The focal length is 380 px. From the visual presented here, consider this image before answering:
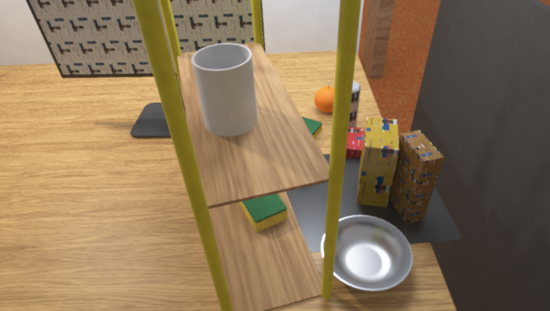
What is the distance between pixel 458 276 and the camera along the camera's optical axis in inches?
49.19

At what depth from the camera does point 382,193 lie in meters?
0.785

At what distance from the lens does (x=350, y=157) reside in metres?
0.934

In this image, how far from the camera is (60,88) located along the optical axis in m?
1.273

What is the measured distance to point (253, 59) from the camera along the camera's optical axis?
0.736 m

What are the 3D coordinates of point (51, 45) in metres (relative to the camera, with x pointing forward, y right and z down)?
(0.957, -0.570, -0.282)

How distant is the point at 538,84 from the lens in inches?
32.39

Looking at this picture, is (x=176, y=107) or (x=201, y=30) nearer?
(x=176, y=107)

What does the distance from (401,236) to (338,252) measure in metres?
0.121

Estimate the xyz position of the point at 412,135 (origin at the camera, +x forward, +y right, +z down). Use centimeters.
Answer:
(71.6, 26.3, -3.8)

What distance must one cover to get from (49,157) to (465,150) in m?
1.201

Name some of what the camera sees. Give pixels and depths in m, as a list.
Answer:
- mug [226,88]: 0.500 m
- box [414,175]: 0.702 m
- bowl [370,253]: 0.720 m

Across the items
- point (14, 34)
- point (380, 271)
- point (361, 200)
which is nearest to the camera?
point (380, 271)

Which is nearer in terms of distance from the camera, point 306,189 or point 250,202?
point 250,202

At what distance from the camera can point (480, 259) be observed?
43.26 inches

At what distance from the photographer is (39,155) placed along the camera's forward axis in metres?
1.004

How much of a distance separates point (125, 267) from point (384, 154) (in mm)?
546

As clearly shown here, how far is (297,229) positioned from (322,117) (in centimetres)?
41.2
